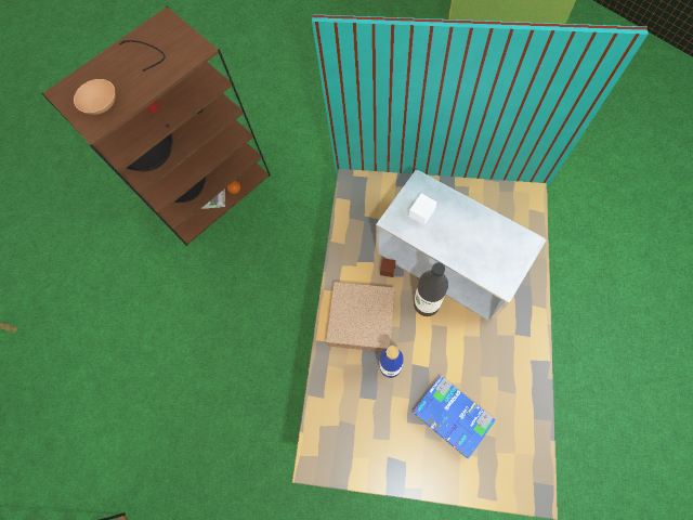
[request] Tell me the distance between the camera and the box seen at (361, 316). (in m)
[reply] 1.33
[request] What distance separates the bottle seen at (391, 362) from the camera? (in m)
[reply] 1.16
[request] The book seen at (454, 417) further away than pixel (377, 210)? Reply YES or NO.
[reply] NO
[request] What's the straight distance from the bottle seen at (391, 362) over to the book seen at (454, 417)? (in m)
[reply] 0.25
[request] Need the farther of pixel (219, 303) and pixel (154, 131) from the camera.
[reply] pixel (219, 303)
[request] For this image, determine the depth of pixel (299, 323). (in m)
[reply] 2.17
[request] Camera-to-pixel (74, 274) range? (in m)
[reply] 2.34
